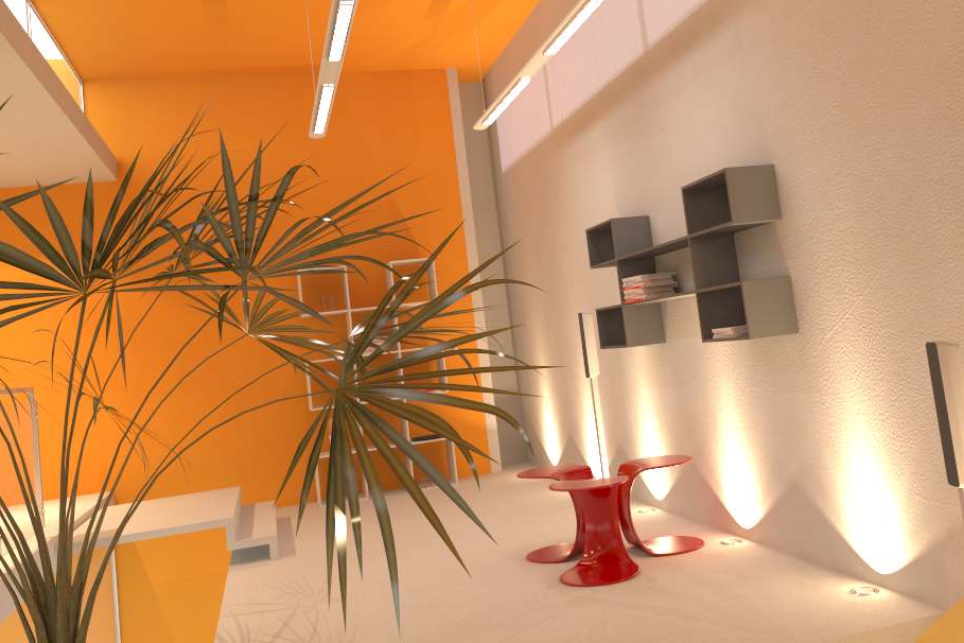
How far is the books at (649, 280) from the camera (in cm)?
552.3
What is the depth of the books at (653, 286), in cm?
551.5
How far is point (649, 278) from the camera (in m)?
5.52
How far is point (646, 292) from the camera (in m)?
5.51
